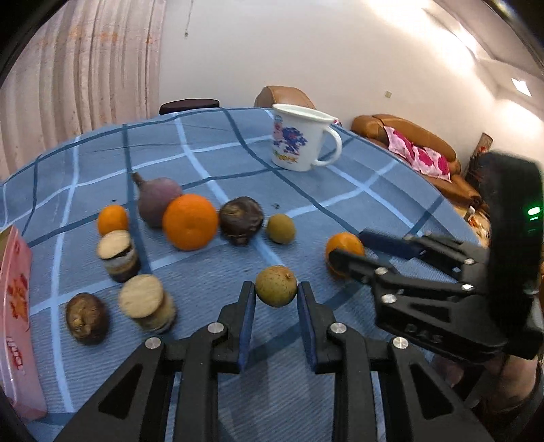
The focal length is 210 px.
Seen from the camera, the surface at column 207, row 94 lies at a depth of 194 cm.
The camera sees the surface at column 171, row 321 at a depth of 12 cm.
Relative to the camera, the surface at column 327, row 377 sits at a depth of 11 cm.
